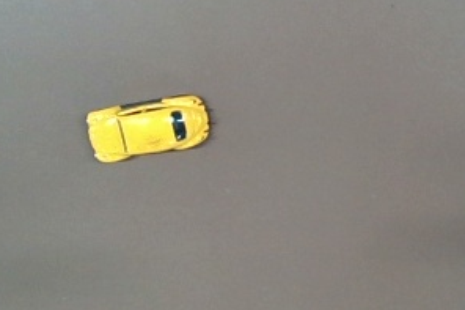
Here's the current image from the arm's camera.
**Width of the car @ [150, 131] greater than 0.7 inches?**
Yes

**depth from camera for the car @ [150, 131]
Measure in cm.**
Around 51.5 centimetres

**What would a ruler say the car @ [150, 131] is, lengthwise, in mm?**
Around 107 millimetres

